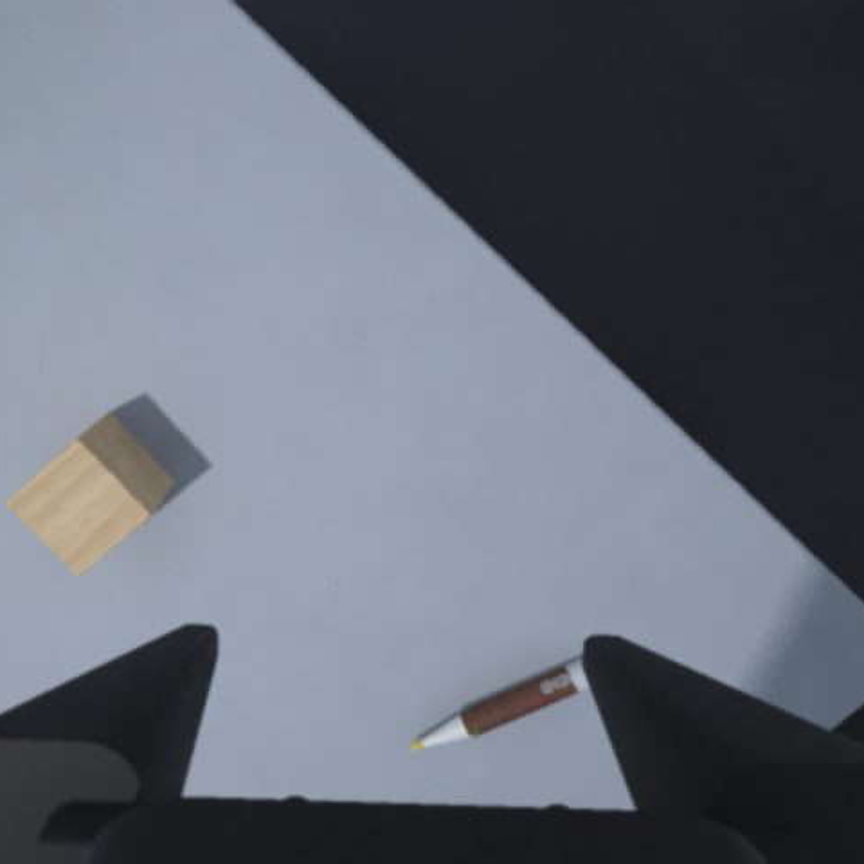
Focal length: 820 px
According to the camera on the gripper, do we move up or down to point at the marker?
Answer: Down
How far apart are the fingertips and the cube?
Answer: Approximately 24.8 centimetres
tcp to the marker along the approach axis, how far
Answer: Approximately 24.4 centimetres
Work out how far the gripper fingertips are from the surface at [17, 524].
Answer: Approximately 33.0 centimetres
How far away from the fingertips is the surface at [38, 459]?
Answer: Approximately 31.4 centimetres
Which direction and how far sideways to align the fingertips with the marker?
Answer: Right: 7.4 centimetres
